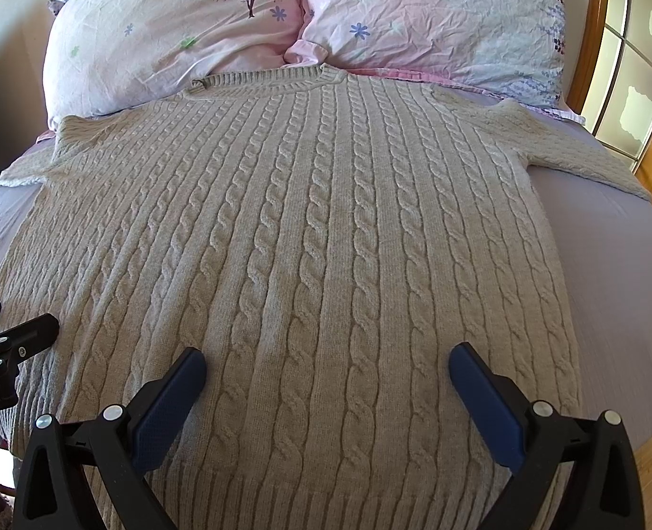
**Question:** Give me the depth of the surface at 327,187.
**Answer:** 16.1 centimetres.

**Question:** Which one is farther, camera-wise: the surface at 147,166 or the surface at 397,411?
**Answer:** The surface at 147,166.

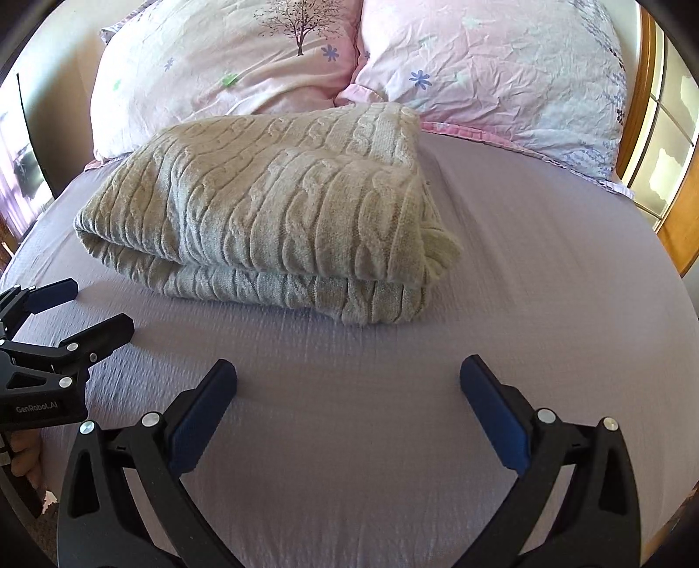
**Question:** Give me the depth of the surface at 377,75.
**Answer:** 21.4 centimetres.

**Question:** Which one is farther, camera-wise: the surface at 470,91 or the surface at 451,133?
**Answer:** The surface at 451,133.

